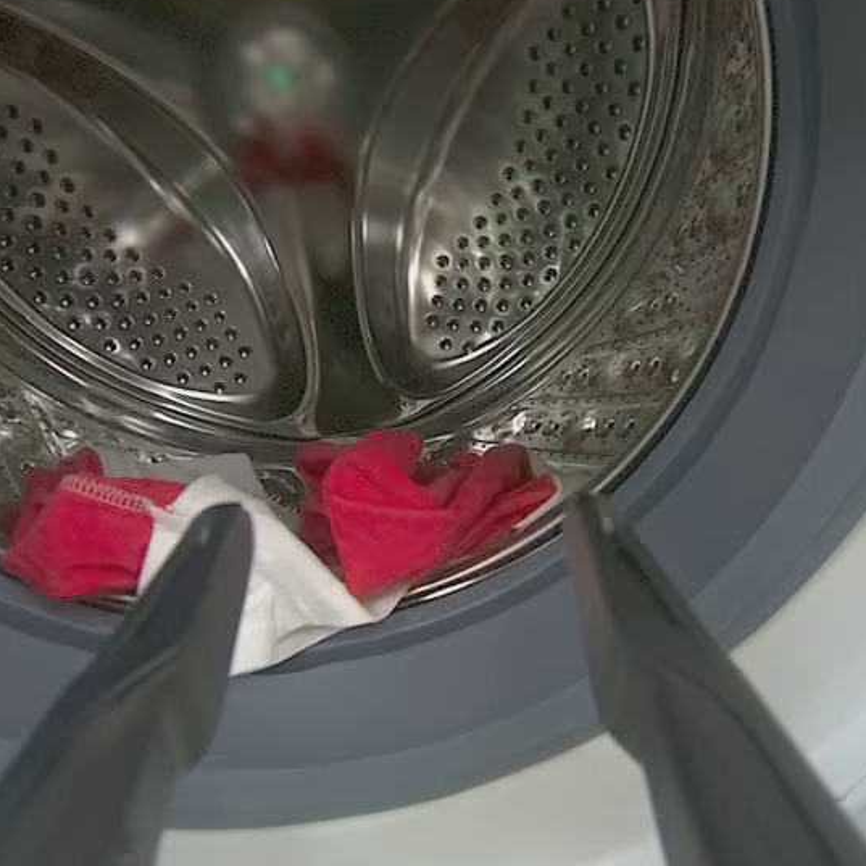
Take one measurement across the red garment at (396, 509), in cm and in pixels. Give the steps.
Actual span ≈ 9.9 cm
Opposite edges: (300, 526), (553, 483)
Apparent span = √((553 − 300)² + (526 − 483)²) = 257 px
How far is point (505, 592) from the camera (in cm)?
26.6
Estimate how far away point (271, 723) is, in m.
0.25
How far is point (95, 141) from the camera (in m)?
0.47
